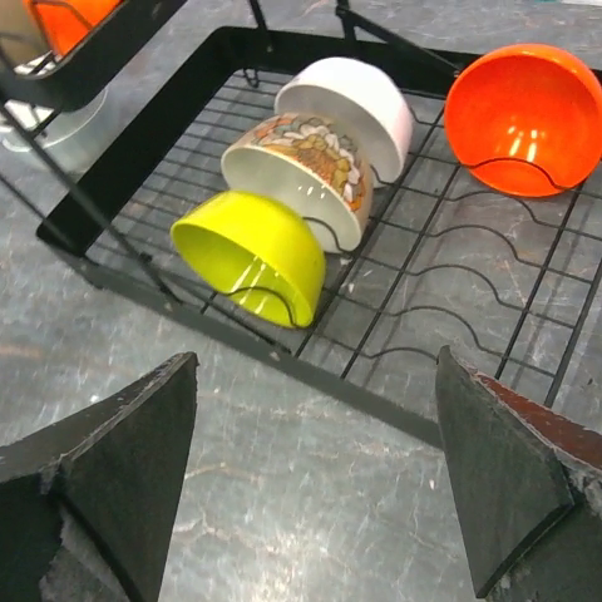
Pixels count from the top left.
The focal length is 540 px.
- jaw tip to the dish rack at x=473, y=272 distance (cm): 27.9
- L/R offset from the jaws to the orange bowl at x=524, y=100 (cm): right 14.4
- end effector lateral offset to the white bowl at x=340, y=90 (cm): right 1.5
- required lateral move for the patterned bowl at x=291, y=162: left
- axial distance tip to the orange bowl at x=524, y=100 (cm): 26.7
